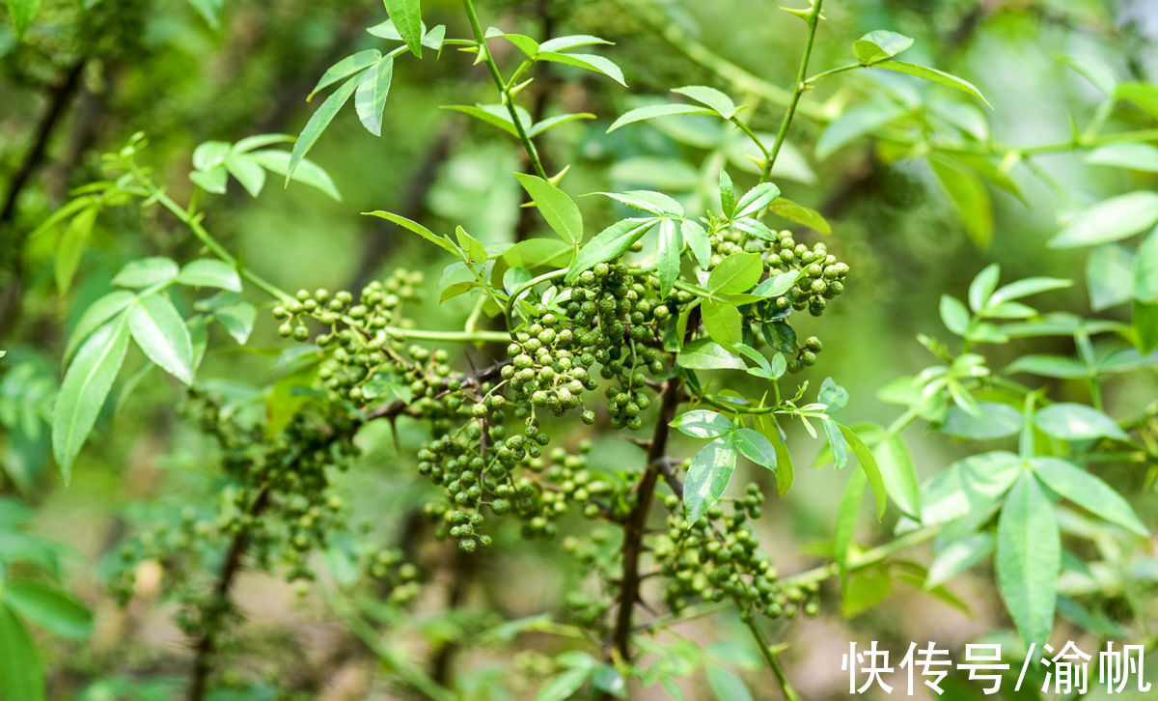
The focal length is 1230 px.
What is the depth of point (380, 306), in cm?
42.4
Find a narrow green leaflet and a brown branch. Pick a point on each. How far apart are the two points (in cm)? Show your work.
Narrow green leaflet: at (1029, 558), depth ≈ 46.5 cm
Brown branch: at (642, 519), depth ≈ 43.2 cm
Gap across the image ≈ 14.9 cm
Depth gap = 46.5 − 43.2 = 3.3 cm
Total distance = √(gap across the image² + depth gap²) = √(14.9² + 3.3²) = 15.3 cm
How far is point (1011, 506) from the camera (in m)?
0.482
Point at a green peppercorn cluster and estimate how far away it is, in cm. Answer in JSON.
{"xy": [722, 560], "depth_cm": 41.1}
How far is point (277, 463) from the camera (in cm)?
44.7
